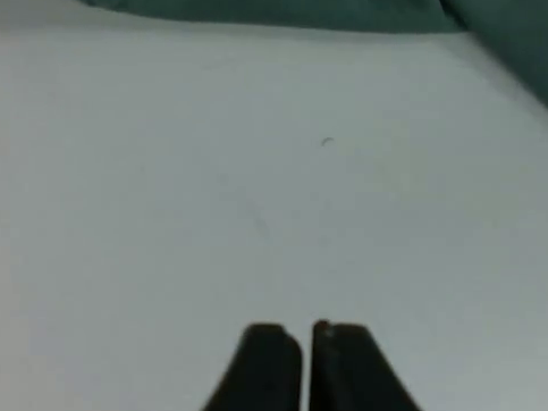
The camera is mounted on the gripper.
Operator: From the camera, how far is pixel x=278, y=311?
Robot: 26.1 cm
Operator: Work out how far pixel x=385, y=216 is from the camera's viewpoint.
Robot: 27.7 cm
Operator: How much extra distance from the camera does pixel x=499, y=382 have compared with pixel x=174, y=208?
Robot: 4.7 cm
Operator: distance camera pixel x=280, y=48
Robot: 26.3 cm
